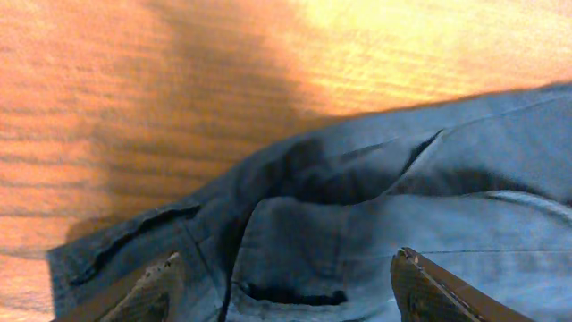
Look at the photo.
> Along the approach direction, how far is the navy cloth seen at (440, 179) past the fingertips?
0.093 metres.
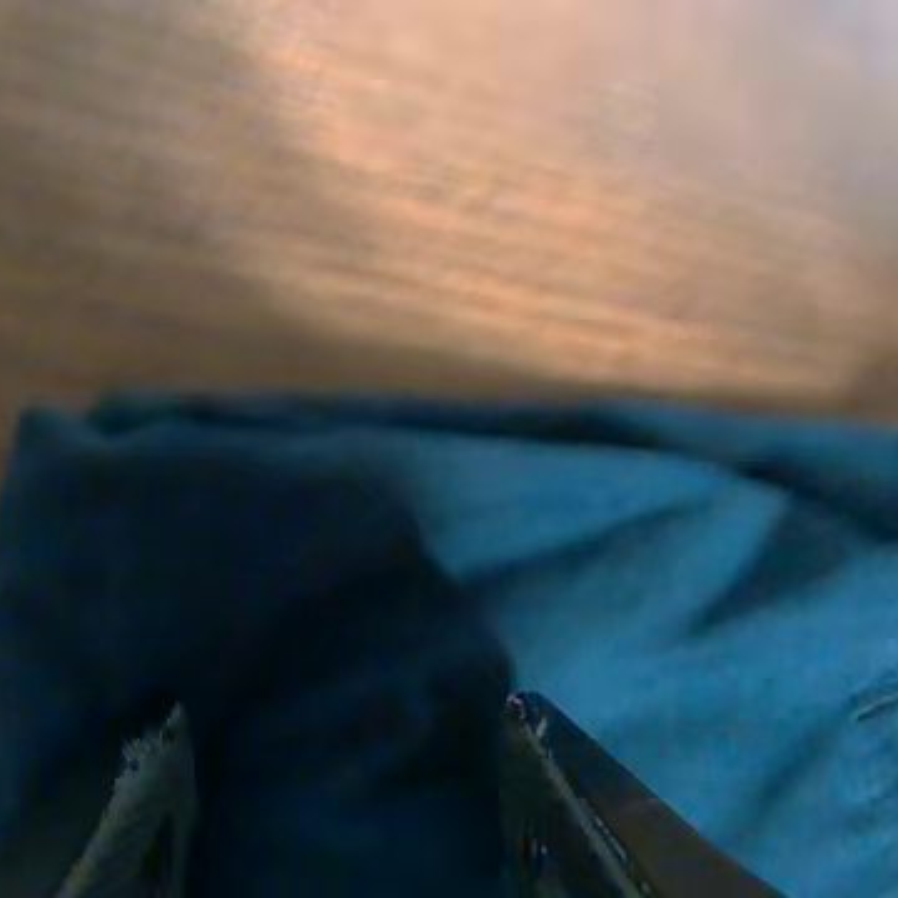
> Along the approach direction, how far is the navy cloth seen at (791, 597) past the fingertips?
0.068 metres.
